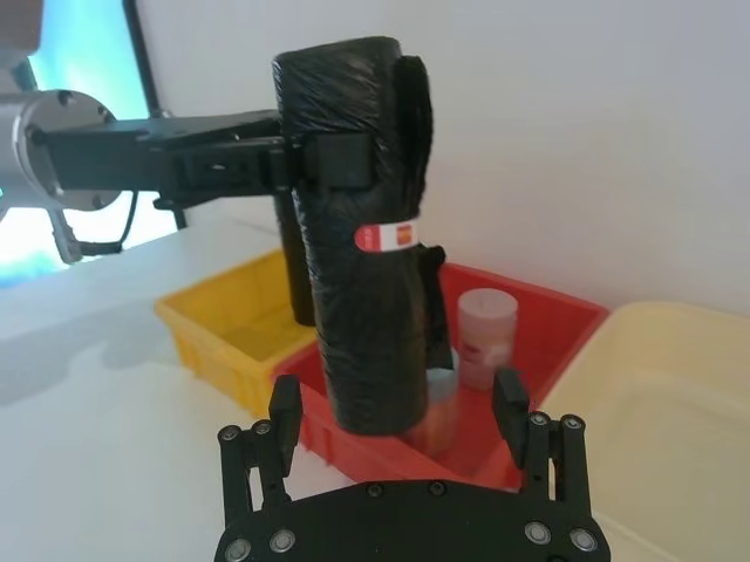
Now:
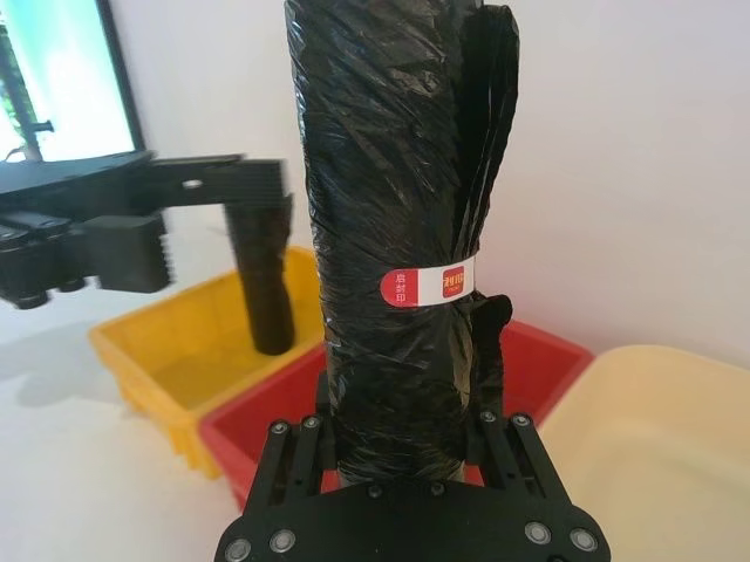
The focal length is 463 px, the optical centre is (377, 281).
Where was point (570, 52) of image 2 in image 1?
[534, 53]
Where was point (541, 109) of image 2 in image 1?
[511, 102]
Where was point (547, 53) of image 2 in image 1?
[516, 54]
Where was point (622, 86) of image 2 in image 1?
[578, 82]
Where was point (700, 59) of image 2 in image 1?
[638, 60]
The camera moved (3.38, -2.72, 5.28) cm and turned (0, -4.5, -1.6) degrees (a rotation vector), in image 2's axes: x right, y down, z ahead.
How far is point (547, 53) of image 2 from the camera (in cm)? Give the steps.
In image 1: (516, 54)
Lens distortion: small
With the camera's turn undone = (516, 54) rotated by (0, 4.5, 1.6) degrees = (563, 52)
Disparity in x = 563 - 547 = 16 px
Pixels from centre = 563 - 377 = 186 px
Depth = (focal length · move right - pixels from centre · move ahead) / disparity = (463 · 3.38 - 186 · 5.28) / 16 = (1564.94 - 982.08) / 16 = 582.86 / 16 = 36.4 cm
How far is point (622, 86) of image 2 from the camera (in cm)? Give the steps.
In image 1: (578, 82)
Lens distortion: small
With the camera's turn undone = (578, 82) rotated by (0, 4.5, 1.6) degrees = (629, 81)
Disparity in x = 629 - 622 = 7 px, too small to triangulate
Estimated depth ≈ 34.1 cm
